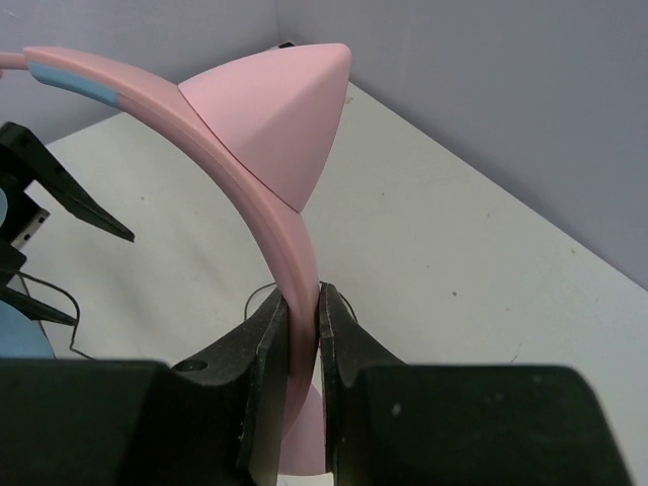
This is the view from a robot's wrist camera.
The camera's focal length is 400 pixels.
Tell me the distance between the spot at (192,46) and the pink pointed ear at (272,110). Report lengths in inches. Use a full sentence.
The distance separating the spot at (192,46) and the pink pointed ear at (272,110) is roughly 35.1 in.
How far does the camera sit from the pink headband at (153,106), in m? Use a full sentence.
Relative to the camera, the pink headband at (153,106) sits at a depth of 0.098 m.
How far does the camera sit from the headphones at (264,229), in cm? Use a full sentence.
Along the camera's viewing axis, the headphones at (264,229) is 11.1 cm out.
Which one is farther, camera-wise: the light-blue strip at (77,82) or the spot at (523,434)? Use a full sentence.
Looking at the light-blue strip at (77,82) and the spot at (523,434), the one further back is the light-blue strip at (77,82).
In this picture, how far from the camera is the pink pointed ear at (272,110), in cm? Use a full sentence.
From where the picture was taken, the pink pointed ear at (272,110) is about 10.6 cm away.
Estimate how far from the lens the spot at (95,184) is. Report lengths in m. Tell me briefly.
The spot at (95,184) sits 0.701 m from the camera.
